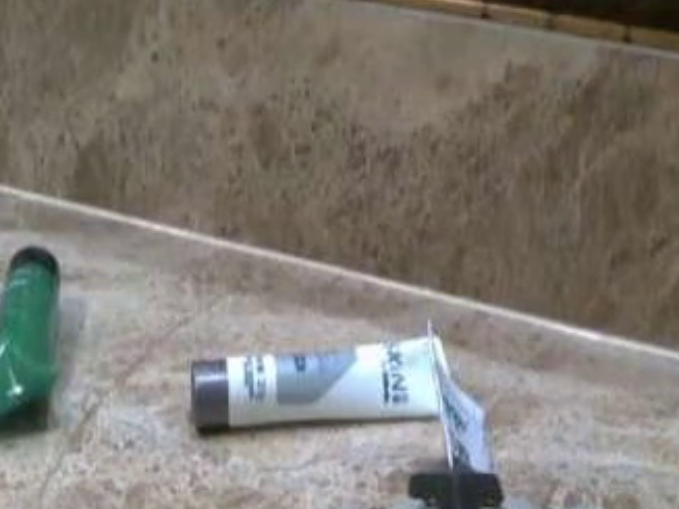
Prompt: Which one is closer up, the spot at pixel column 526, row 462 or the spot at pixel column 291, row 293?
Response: The spot at pixel column 526, row 462.

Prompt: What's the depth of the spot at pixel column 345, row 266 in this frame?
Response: 420 mm.

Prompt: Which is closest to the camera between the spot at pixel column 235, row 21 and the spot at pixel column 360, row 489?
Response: The spot at pixel column 360, row 489.

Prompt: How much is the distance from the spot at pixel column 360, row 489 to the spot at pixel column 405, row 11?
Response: 206 mm.

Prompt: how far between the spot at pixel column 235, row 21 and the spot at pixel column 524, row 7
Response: 170 mm.

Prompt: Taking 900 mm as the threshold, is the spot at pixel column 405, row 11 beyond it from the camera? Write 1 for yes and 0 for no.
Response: 0

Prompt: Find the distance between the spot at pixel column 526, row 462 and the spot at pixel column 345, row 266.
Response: 171 mm.

